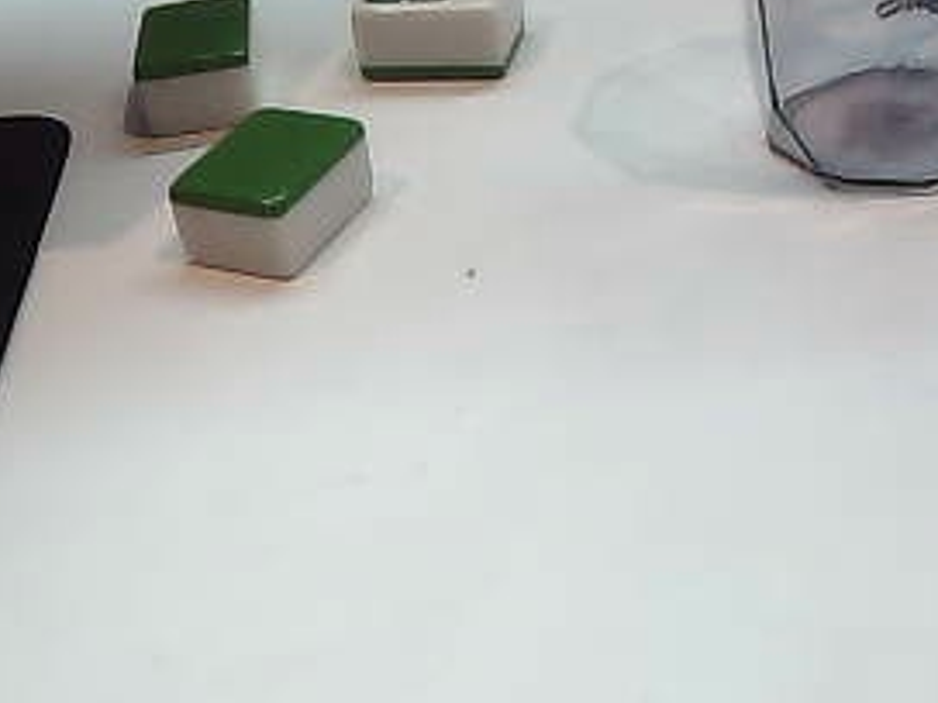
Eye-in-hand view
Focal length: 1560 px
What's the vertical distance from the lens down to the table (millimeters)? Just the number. 200
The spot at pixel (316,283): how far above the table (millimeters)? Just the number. 0
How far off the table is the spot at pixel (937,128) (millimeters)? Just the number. 16
